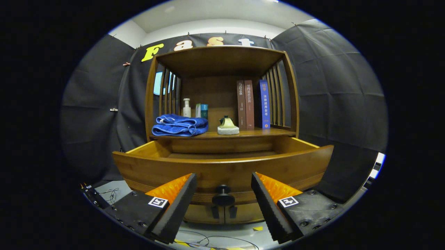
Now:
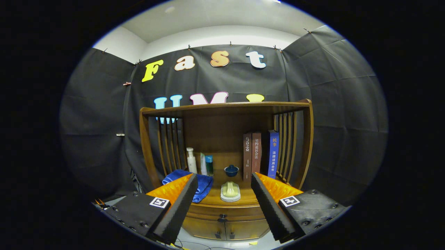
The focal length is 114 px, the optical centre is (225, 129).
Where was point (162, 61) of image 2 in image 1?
[162, 44]
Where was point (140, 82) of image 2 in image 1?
[140, 62]
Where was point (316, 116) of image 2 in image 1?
[302, 88]
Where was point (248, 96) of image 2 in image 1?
hidden
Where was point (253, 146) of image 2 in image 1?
[246, 91]
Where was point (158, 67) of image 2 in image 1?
[158, 49]
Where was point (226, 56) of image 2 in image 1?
[221, 41]
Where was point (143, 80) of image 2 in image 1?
[142, 60]
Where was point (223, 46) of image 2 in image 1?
[218, 33]
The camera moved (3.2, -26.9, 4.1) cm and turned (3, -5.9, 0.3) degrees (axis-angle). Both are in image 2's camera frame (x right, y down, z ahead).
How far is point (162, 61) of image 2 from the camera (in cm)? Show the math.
In image 1: (162, 44)
Lens distortion: too large to triangulate
Depth by eye ≈ 95.3 cm
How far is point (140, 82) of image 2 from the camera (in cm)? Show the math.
In image 1: (140, 62)
Lens distortion: too large to triangulate
Depth by eye ≈ 96.3 cm
